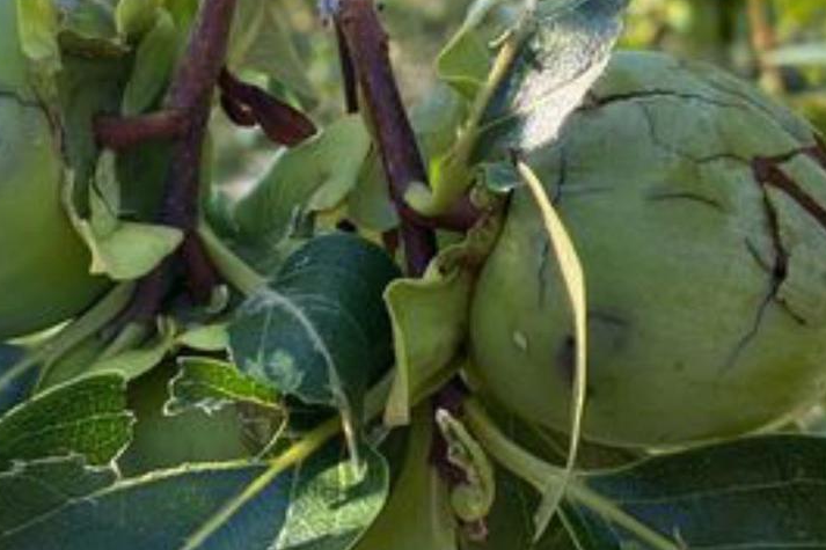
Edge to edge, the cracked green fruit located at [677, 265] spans 6 centimeters.
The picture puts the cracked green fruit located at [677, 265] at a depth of 45 centimeters.
